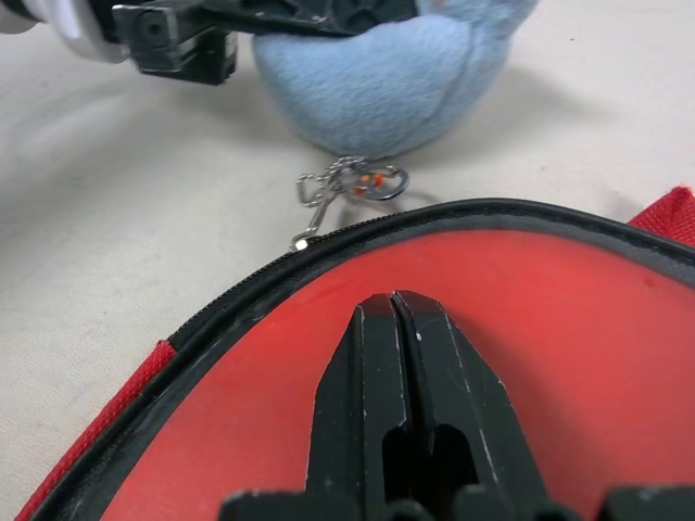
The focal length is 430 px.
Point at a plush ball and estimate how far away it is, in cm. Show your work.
Location: (377, 92)
Edge pixels: (280, 106), (507, 55)
Size in the image = sqrt((507 - 280)^2 + (106 - 55)^2) = 233 px
True size ≈ 7.4 cm
Depth = focal length * true size / size in the image = 430 * 7.4 / 233 = 13.7 cm
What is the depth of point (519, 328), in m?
0.102
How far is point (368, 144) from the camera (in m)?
0.143
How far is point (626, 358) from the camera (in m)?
0.096
